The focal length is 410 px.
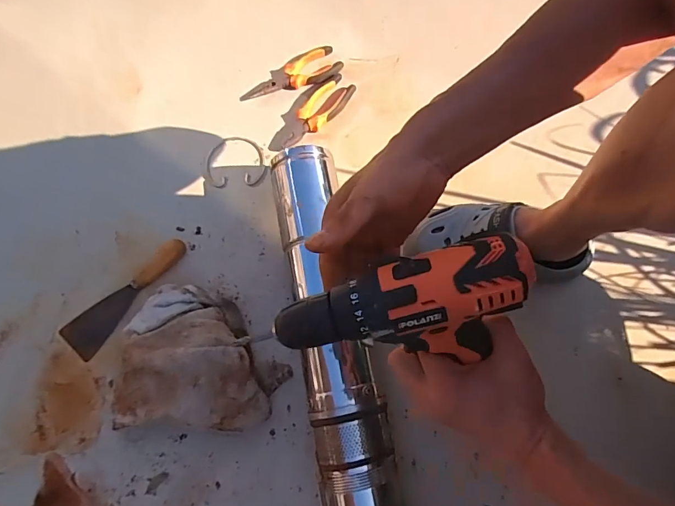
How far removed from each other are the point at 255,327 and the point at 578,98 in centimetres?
45.7

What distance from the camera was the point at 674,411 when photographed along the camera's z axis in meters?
0.53

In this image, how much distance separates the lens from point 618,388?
1.768 ft

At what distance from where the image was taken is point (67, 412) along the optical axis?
0.55 m

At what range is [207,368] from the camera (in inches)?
19.73

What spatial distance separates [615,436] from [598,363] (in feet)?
0.34

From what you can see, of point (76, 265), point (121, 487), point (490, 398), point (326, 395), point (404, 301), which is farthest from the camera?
point (76, 265)

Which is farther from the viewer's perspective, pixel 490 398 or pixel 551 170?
pixel 551 170

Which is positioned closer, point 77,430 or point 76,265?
point 77,430

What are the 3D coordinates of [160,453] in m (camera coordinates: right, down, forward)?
(-0.219, 0.250, 0.533)

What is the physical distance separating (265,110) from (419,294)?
0.51 m

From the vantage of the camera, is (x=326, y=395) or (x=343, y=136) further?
(x=343, y=136)

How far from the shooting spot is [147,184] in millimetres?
632

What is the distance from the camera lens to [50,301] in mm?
589

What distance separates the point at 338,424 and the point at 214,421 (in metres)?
0.15

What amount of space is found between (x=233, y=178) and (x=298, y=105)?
0.512ft

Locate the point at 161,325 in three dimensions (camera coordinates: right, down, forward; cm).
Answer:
(-22.1, 9.1, 53.4)

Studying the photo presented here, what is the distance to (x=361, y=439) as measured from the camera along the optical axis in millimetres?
448

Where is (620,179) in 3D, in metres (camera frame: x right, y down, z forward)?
(0.226, -0.059, 0.314)

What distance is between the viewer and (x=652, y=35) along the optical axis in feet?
0.94

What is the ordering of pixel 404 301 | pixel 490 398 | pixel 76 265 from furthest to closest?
pixel 76 265 > pixel 490 398 > pixel 404 301

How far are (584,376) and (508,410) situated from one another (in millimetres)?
346

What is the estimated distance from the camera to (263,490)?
0.52 meters
